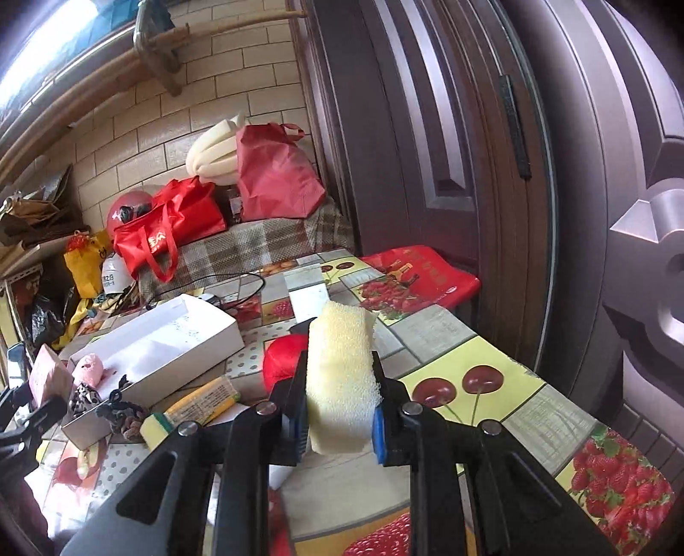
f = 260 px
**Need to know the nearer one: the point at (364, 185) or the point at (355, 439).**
The point at (355, 439).

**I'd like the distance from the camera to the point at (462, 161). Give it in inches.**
19.8 inches.

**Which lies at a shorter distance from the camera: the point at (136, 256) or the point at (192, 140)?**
The point at (136, 256).

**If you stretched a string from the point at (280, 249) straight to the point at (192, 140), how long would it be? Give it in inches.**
27.8 inches.

